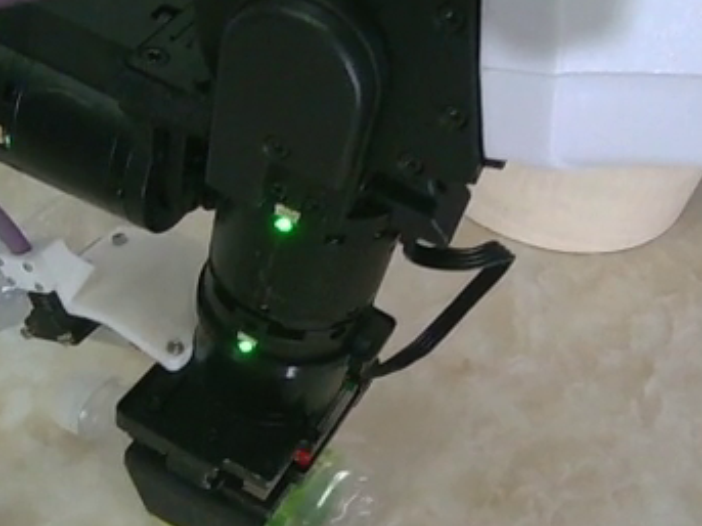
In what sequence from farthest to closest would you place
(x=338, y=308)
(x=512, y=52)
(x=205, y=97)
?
1. (x=338, y=308)
2. (x=205, y=97)
3. (x=512, y=52)

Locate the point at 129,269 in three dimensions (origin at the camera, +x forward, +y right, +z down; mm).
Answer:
(314, -81, 3)

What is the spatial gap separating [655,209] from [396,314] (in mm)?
198

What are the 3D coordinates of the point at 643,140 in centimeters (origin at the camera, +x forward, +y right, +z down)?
(17.2, 6.4, -2.7)

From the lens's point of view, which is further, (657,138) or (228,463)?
(228,463)

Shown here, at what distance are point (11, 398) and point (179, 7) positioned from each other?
0.29 metres

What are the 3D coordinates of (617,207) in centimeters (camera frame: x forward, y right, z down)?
(52.4, 17.7, -3.7)

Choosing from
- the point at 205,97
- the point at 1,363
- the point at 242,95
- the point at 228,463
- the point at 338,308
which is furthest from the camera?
the point at 1,363

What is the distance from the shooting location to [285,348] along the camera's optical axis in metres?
0.26

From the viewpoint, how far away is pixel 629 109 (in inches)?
6.63

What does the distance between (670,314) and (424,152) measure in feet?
1.28

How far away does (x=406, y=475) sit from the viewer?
0.42 meters

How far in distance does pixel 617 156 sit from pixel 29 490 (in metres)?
0.34

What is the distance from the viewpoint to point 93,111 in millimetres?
232

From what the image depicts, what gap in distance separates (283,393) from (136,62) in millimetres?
118

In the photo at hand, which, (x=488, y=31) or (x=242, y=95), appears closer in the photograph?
(x=488, y=31)

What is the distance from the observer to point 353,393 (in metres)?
0.32

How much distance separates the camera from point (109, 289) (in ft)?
1.00

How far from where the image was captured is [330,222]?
0.714 ft

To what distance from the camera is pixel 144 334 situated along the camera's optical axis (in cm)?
29.4

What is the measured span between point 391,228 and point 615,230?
0.35m

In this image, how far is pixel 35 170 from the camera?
0.819ft

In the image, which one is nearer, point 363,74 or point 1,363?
point 363,74
